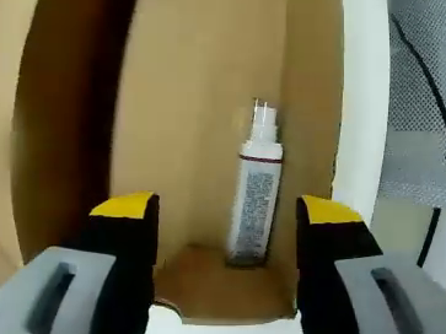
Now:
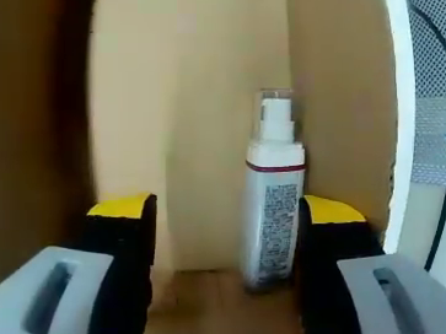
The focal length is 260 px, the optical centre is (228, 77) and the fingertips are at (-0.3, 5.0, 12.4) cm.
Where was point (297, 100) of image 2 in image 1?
[282, 109]
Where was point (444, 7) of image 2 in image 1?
[431, 46]
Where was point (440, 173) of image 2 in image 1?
[406, 188]
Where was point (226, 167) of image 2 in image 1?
[222, 157]
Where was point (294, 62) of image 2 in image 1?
[284, 78]
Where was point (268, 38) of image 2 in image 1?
[267, 59]
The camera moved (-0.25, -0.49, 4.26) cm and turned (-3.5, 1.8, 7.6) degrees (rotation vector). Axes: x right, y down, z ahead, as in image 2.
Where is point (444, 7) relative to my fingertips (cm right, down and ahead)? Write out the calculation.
In image 1: (431, 46)
Lens distortion: too large to triangulate
Estimated depth ≈ 17.1 cm
Right of the camera ≈ 19.9 cm
Down from the camera ≈ -6.4 cm
Offset = (right, down, depth) - fingertips = (19.9, -6.4, 17.1) - (-0.3, 5.0, 12.4) = (20.2, -11.4, 4.7) cm
If I closed now, would that point be between the fingertips? no
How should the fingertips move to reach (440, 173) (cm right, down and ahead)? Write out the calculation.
In image 1: (406, 188)
Lens distortion: too large to triangulate
Estimated depth ≈ 14.7 cm
Right of the camera ≈ 17.2 cm
Down from the camera ≈ 7.8 cm
Offset = (right, down, depth) - fingertips = (17.2, 7.8, 14.7) - (-0.3, 5.0, 12.4) = (17.5, 2.8, 2.3) cm
If I closed now, would that point be between the fingertips? no
